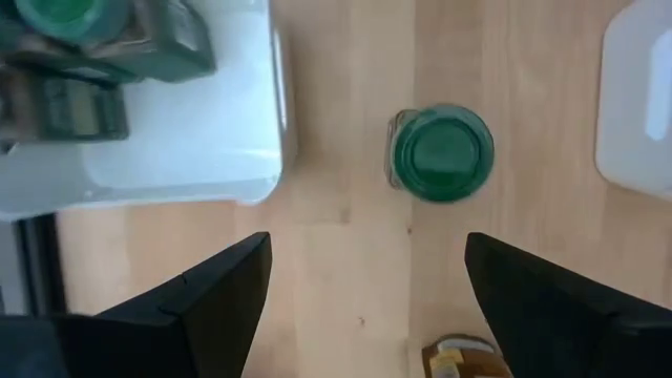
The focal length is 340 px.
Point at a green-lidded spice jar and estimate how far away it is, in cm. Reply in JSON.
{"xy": [442, 152], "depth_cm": 15.0}
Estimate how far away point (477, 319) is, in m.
0.269
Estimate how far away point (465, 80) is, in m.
0.244
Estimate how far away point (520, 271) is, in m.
0.080
